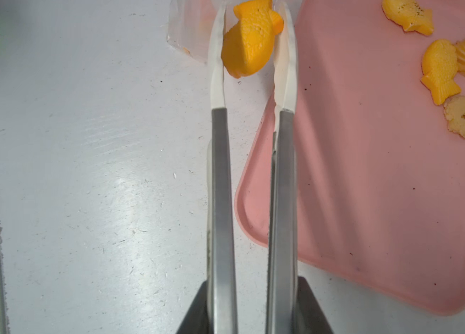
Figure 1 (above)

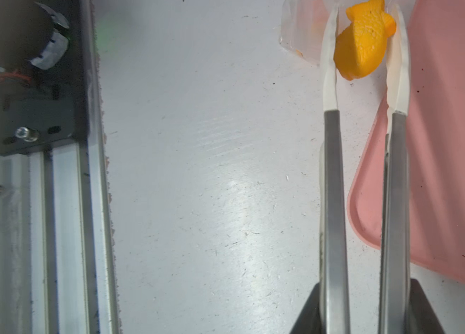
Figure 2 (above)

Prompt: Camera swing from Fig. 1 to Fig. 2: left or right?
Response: Left

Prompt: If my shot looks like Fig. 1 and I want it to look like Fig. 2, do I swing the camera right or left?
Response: Left

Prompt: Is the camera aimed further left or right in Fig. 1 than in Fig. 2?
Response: Right

